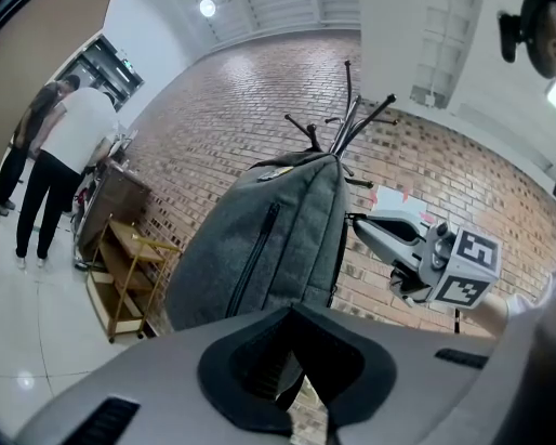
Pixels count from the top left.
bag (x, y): (264,239)
